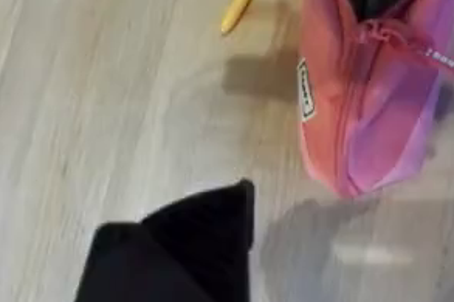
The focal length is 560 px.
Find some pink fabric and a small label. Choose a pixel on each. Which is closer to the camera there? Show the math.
Pink fabric: at (374, 62), depth ≈ 30.7 cm
Small label: at (309, 112), depth ≈ 34.4 cm
Comparison: 30.7 < 34.4
Answer: pink fabric
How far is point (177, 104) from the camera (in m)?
0.424
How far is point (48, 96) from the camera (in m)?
0.453
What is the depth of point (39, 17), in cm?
46.6
